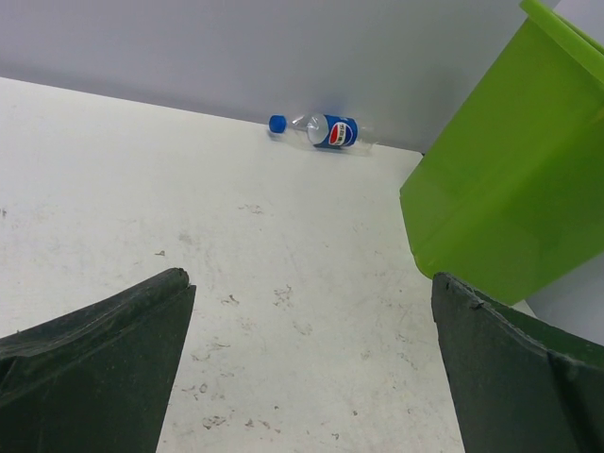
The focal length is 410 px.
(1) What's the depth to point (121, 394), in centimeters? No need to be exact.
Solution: 10 centimeters
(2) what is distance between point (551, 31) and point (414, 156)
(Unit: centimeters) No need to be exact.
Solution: 45 centimeters
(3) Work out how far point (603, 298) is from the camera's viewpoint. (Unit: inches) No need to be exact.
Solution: 27 inches
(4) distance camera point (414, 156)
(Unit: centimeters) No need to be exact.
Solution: 94 centimeters
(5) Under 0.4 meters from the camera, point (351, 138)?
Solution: no
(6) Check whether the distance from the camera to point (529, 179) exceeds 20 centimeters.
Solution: yes
